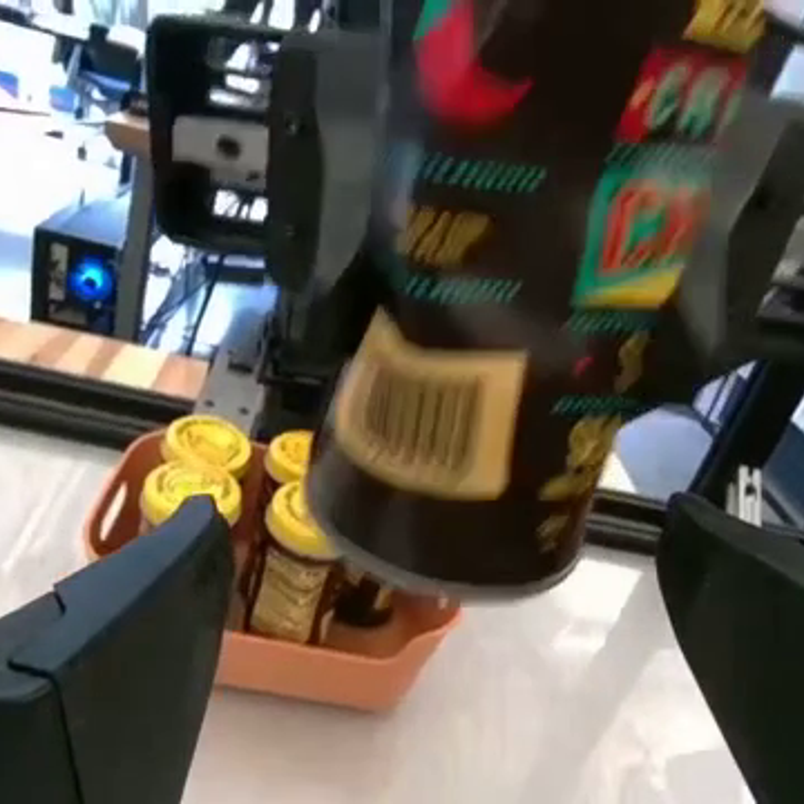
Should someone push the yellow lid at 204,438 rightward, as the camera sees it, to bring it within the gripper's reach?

Yes.

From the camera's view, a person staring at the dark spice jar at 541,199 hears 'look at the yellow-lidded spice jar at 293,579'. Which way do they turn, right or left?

Left.

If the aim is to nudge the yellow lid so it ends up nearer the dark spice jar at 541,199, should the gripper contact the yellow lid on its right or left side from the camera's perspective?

Left.

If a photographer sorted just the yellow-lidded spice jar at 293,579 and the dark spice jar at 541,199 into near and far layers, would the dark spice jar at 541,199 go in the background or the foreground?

The foreground.

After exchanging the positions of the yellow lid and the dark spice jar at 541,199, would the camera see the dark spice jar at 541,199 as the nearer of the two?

No.

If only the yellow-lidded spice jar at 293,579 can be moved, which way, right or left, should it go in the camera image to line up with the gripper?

Right.

